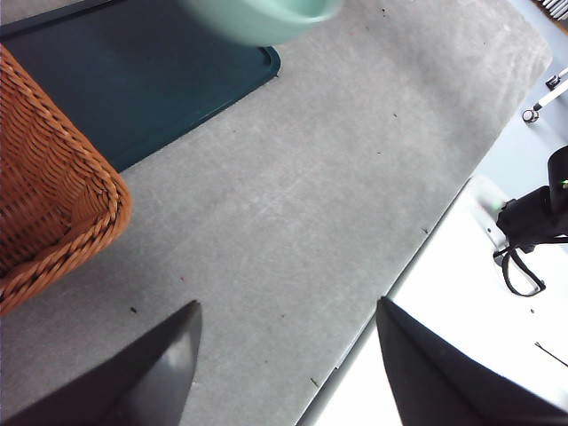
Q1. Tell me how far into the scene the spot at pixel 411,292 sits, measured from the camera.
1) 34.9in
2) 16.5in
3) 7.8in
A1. 2) 16.5in

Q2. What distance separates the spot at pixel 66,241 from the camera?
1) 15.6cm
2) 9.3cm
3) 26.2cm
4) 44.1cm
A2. 3) 26.2cm

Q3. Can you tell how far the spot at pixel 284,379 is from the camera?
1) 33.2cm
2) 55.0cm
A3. 1) 33.2cm

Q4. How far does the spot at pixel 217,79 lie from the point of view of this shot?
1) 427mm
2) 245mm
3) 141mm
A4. 1) 427mm

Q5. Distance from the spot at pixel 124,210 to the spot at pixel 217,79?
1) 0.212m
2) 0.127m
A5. 1) 0.212m

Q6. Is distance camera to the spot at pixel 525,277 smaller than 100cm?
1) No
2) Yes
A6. 2) Yes

